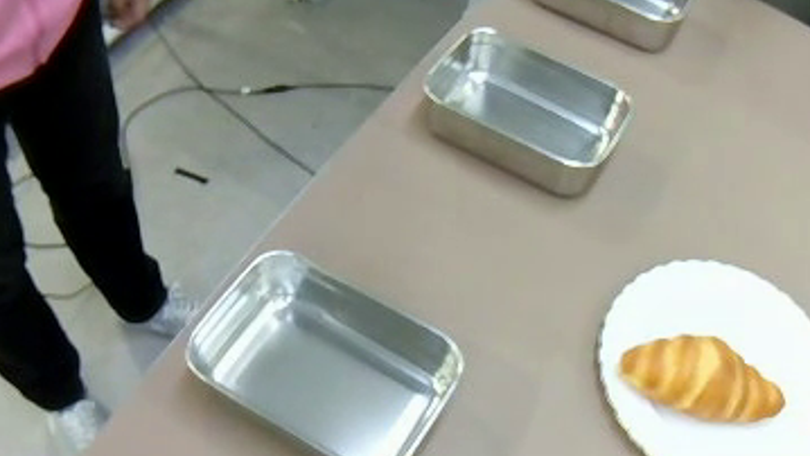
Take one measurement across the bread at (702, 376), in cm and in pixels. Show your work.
Actual size ≈ 6.6 cm
Opposite edges: (702, 337), (702, 418)
Size in pixels = 418 − 337 = 81 px
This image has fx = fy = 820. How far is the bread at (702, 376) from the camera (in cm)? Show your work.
Distance from the camera = focal length × actual size / size in pixels = 820 × 6.6 / 81 = 66.8 cm
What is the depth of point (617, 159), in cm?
78.9
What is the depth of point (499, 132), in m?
0.73
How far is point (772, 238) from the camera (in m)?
0.76
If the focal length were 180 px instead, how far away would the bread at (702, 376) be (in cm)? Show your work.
Distance from the camera = focal length × actual size / size in pixels = 180 × 6.6 / 81 = 14.7 cm
